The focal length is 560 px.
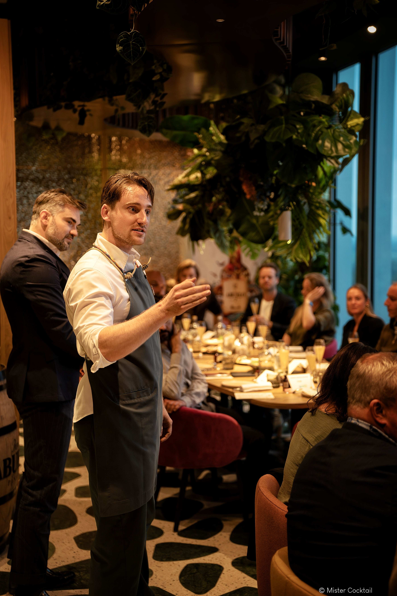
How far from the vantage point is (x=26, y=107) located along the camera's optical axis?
5.27 metres

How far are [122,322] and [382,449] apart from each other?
855mm

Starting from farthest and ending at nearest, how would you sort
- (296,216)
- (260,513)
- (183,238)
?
(183,238) > (296,216) > (260,513)

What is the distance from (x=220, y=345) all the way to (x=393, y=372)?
373 cm

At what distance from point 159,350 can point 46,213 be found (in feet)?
3.25

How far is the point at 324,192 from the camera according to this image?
524 cm

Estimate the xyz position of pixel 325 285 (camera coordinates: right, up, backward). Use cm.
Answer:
(121, 12, -540)

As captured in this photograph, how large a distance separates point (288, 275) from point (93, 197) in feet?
8.60

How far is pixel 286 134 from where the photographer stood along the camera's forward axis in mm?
4489

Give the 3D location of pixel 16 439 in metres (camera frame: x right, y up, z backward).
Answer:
(-0.98, -0.76, -3.02)

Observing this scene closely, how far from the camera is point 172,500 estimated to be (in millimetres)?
3780

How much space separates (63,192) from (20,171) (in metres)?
3.41

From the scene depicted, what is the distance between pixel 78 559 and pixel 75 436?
58.8 inches

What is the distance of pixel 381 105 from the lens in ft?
21.2

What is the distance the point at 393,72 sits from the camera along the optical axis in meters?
6.23

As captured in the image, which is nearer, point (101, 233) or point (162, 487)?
point (101, 233)

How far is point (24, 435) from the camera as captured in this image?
99.6 inches

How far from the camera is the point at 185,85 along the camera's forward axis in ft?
15.0

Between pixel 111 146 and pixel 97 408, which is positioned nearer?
pixel 97 408

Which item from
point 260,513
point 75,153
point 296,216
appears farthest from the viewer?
point 75,153

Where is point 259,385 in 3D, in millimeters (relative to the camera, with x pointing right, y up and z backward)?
(383, -546, -3542)

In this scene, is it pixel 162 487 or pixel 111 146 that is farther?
pixel 111 146

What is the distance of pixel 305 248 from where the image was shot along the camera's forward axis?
5246 mm
